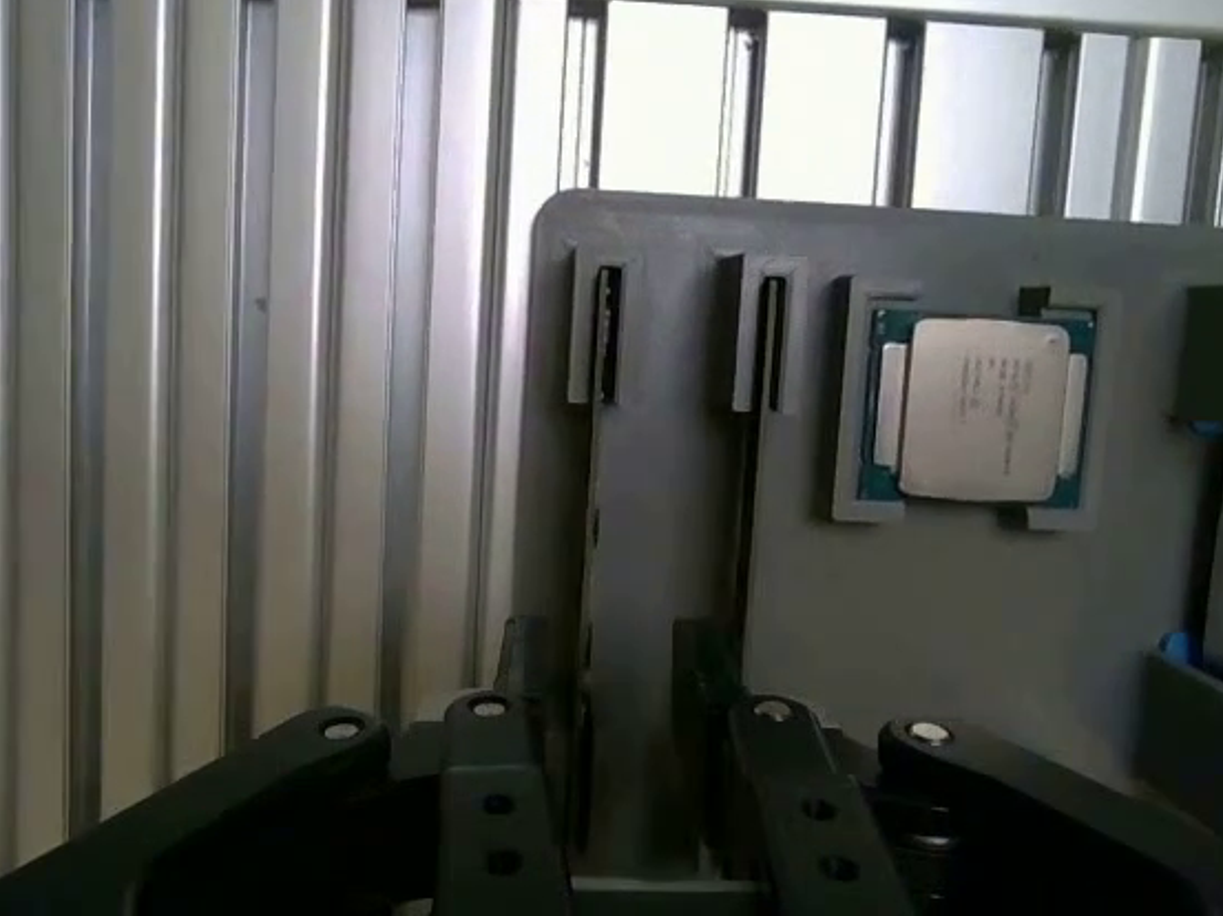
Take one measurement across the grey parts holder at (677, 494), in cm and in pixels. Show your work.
True size ≈ 17.0 cm
Opposite edges: (520, 527), (1193, 565)
Size in pixels = √((1193 - 520)² + (565 - 527)²) = 674 px
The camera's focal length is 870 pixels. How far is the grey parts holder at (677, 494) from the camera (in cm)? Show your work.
Depth = focal length × true size / size in pixels = 870 × 17.0 / 674 = 21.9 cm
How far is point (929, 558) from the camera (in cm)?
21.6
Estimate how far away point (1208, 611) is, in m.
0.211
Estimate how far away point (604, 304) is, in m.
0.185
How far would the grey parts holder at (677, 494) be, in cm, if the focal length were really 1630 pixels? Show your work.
Depth = focal length × true size / size in pixels = 1630 × 17.0 / 674 = 41.1 cm
